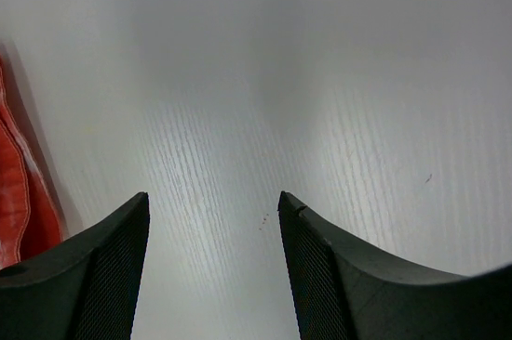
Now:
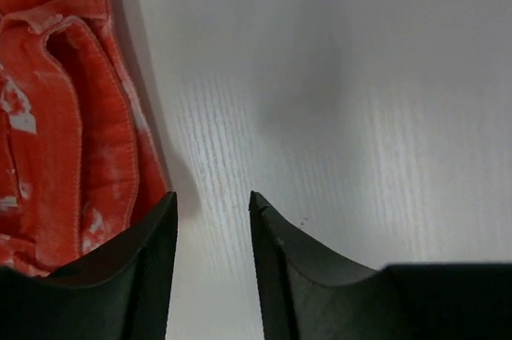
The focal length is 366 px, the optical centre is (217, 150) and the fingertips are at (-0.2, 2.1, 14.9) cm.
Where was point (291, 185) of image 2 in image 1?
[254, 187]
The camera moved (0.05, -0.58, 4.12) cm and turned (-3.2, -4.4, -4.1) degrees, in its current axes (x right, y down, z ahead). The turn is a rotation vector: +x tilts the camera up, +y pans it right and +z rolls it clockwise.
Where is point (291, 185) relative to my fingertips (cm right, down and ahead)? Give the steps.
Match in image 1: (254, 187)
Lens distortion: small
Corrected for the turn = (254, 187) rotated by (3.2, 4.4, 4.1) degrees = (280, 170)
Parallax in y = 170 - 185 = -15 px
Pixels from centre = 170 - 150 = 20 px
Depth = (focal length * move down - pixels from centre * move ahead) / parallax = (366 * (-0.58) - 20 * 4.12) / (-15) = (-212.28 - 82.4) / (-15) = -294.68 / (-15) = 19.6 cm
Right of the camera = (x - centre x) * depth / focal length = (291 - 217) * 19.6 / 366 = 4.0 cm
Down from the camera = (y - centre y) * depth / focal length = (185 - 150) * 19.6 / 366 = 1.9 cm
Offset = (right, down, depth) - fingertips = (4.0, 1.9, 19.6) - (-0.2, 2.1, 14.9) = (4.2, -0.2, 4.7) cm
Would the fingertips close on that exact spot? no
